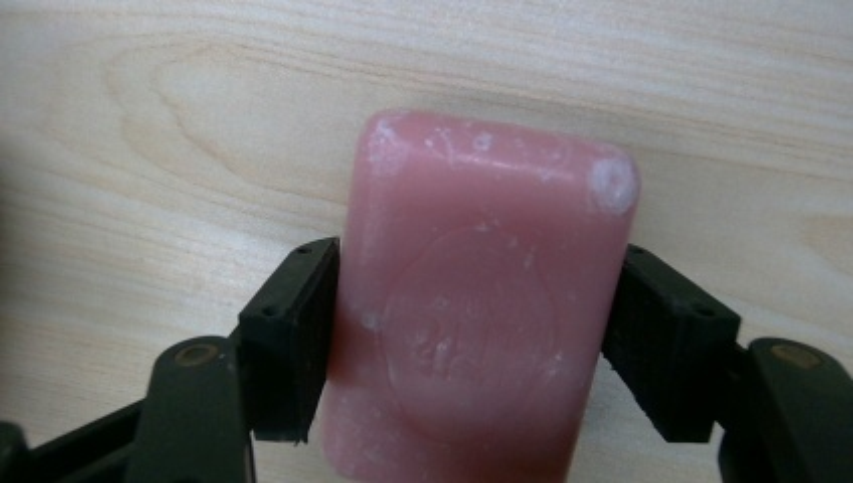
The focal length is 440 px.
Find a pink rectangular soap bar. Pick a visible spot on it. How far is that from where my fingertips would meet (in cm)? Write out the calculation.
Where the fingertips would meet: pixel (460, 266), depth ≈ 11.2 cm
Pink rectangular soap bar: pixel (493, 204), depth ≈ 7.0 cm
Forward = object depth − fingertip depth = 7.0 − 11.2 = -4.2 cm
Right of the fingertips ≈ 0.2 cm
Down from the fingertips ≈ -1.2 cm
Straight-line distance = √(forward² + right² + down²) = √((-4.2)² + 0.2² + (-1.2)²) = 4.4 cm
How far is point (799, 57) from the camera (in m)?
0.094
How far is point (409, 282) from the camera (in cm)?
7.4
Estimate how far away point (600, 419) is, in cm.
11.2
